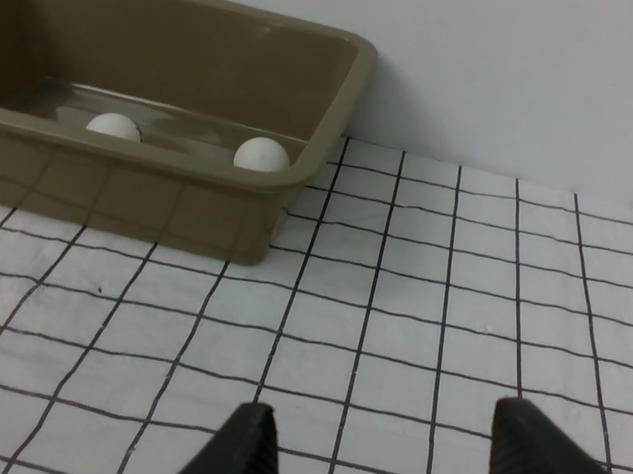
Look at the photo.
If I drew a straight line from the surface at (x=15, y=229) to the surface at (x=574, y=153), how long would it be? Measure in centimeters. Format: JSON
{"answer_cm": 41.0}
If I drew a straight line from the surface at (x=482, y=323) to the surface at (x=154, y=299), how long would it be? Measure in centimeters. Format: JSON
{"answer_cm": 20.2}
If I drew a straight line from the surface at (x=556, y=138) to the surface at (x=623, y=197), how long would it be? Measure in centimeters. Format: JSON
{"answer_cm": 7.6}
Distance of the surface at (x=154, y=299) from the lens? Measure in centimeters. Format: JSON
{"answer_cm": 43.6}
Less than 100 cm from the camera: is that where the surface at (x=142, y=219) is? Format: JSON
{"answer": true}
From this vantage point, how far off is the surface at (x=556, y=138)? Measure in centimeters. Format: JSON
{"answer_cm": 56.4}
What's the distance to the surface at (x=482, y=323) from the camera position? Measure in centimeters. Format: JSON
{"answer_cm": 45.0}
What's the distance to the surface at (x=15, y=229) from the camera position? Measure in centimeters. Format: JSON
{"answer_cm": 47.5}
